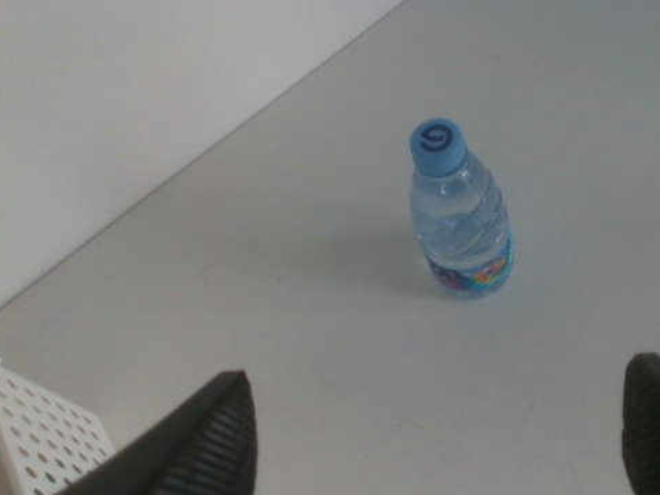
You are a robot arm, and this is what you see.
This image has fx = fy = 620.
end effector tip to the blue cap at (437, 142) distance:
0.247 m
